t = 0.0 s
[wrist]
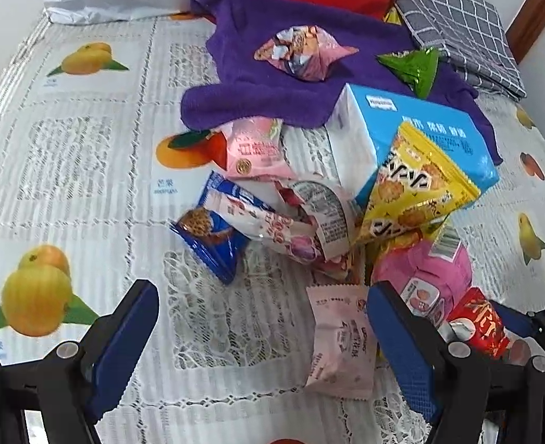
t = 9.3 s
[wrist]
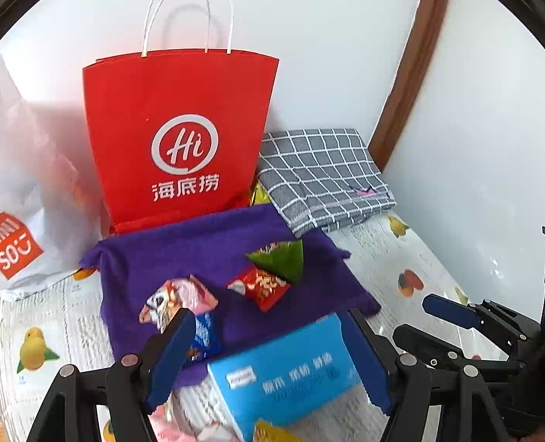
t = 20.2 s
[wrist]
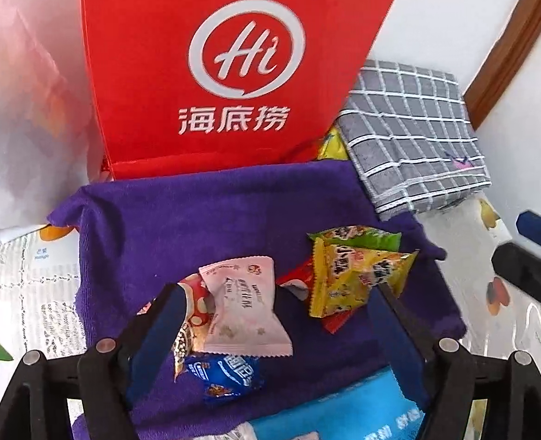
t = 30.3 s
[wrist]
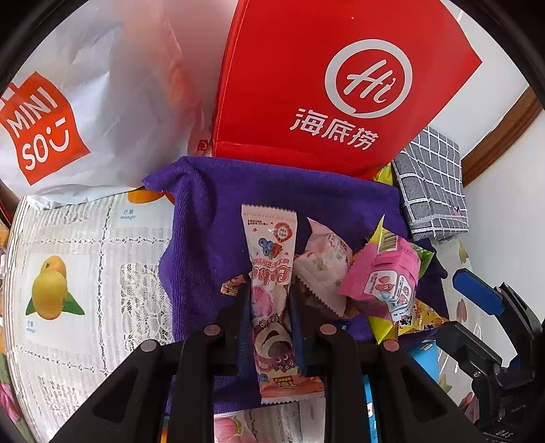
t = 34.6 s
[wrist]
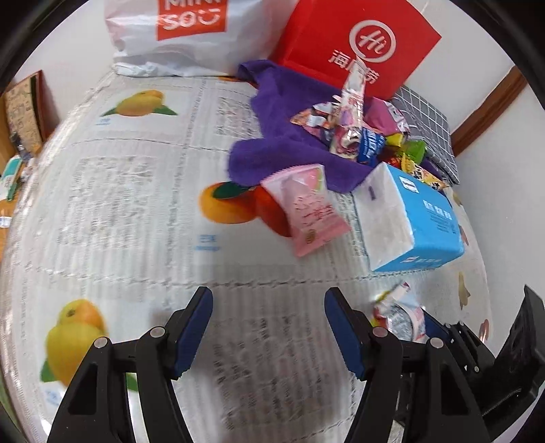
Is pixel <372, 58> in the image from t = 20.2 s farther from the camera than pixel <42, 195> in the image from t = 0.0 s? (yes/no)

yes

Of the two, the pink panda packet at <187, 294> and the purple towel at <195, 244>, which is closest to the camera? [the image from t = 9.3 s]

the pink panda packet

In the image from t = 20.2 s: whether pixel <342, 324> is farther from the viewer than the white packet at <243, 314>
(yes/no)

yes

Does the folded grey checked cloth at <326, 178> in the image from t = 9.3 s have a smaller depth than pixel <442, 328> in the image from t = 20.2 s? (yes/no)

no

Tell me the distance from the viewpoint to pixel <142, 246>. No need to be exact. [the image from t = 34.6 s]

12 cm

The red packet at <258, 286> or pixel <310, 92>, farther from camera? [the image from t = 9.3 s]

pixel <310, 92>

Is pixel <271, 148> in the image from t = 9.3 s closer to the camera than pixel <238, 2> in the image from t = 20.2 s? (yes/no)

no

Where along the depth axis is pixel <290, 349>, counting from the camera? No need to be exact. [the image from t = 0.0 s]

19 cm

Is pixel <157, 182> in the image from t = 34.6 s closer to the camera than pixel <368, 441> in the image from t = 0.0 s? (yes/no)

yes

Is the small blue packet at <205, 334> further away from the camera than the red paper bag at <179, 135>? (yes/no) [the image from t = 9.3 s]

no

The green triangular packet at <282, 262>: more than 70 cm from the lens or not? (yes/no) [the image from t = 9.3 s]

no

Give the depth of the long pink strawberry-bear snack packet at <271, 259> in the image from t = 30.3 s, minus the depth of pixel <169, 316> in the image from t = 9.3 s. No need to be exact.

-9 cm

